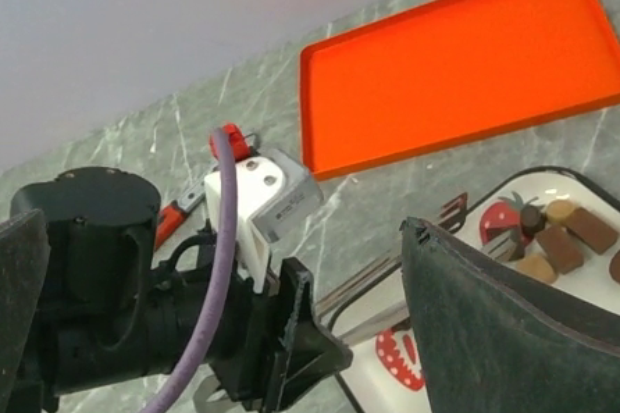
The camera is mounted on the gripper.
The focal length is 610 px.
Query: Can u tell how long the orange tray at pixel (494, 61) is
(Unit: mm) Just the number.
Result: 325
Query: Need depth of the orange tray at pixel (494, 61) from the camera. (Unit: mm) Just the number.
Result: 626
